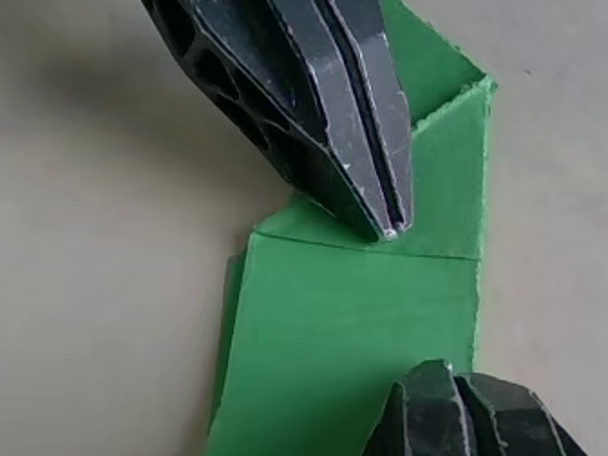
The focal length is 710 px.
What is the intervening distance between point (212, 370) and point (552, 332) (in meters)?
0.055

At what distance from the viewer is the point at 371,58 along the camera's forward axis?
115 mm

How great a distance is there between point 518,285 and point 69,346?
7.3cm

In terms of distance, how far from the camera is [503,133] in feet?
0.433

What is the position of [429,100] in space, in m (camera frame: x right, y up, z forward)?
(0.024, 0.025, 0.138)

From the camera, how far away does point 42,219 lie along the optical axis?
131 millimetres

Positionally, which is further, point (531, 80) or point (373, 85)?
point (531, 80)

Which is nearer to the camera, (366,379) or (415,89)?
(366,379)

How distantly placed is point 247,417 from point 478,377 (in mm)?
36

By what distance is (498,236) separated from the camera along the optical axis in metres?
0.120

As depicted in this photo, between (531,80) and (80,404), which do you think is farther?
(531,80)

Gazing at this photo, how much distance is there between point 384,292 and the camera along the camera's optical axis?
11.6cm

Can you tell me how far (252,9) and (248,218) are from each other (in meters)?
0.035

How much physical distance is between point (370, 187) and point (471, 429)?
0.167ft

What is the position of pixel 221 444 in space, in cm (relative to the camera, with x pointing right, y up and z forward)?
(-1.2, -3.2, 10.3)

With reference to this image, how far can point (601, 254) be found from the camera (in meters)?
0.115

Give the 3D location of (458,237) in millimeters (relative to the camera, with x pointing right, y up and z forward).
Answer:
(27, -2, 121)

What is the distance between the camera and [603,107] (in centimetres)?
13.2

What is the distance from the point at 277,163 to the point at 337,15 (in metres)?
0.026

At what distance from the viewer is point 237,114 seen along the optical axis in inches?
4.78

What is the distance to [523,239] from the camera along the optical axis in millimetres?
119
